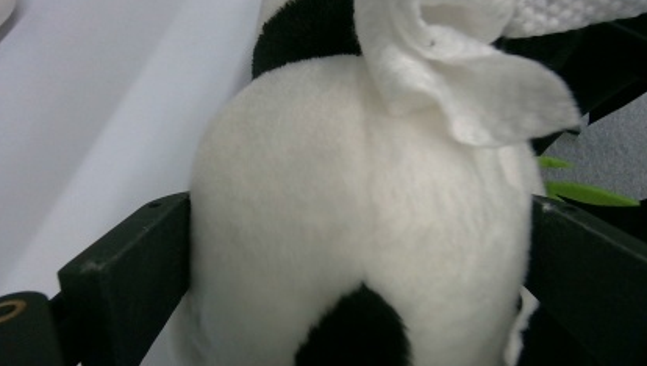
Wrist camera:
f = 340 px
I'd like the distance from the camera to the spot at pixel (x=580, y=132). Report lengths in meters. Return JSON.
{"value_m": 1.261}
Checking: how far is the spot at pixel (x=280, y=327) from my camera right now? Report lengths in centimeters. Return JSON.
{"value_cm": 7.7}
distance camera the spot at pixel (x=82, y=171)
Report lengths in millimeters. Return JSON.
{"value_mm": 185}
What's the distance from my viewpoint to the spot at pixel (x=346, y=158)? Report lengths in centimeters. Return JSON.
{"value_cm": 7.5}
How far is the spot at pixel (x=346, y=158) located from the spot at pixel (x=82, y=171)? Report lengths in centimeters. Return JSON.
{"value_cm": 17.6}
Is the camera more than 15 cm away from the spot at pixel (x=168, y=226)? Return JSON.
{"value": false}
